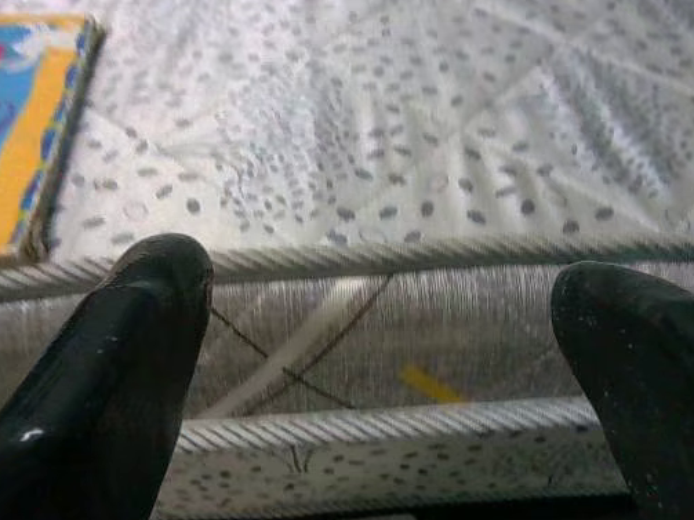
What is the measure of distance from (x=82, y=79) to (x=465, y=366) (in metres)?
0.234

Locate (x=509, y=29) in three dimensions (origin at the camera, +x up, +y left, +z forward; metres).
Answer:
(0.128, -0.091, 0.308)

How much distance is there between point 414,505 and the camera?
341 millimetres

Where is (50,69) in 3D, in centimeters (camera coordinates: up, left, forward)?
(9.6, 14.9, 28.0)

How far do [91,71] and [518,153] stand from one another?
0.722 feet

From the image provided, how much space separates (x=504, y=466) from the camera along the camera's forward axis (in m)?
0.293

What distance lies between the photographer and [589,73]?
27.9 cm

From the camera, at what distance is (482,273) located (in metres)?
0.207

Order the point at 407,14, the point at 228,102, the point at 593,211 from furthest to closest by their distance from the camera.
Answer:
the point at 407,14 > the point at 228,102 > the point at 593,211

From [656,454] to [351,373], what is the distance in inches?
5.86

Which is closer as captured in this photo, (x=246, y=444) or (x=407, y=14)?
(x=246, y=444)

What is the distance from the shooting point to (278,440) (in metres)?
0.223

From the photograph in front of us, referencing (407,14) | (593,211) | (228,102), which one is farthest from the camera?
(407,14)

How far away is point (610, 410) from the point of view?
0.084 m

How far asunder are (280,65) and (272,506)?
0.244m

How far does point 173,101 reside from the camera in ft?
0.889

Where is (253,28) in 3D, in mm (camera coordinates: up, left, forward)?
(131, 53, 313)

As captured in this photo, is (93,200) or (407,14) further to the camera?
(407,14)

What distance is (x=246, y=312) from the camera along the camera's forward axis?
0.665 ft

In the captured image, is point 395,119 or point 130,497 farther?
point 395,119

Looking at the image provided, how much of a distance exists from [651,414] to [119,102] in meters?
0.268

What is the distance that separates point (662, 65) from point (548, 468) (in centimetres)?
21.7

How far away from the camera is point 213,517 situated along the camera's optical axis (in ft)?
1.105
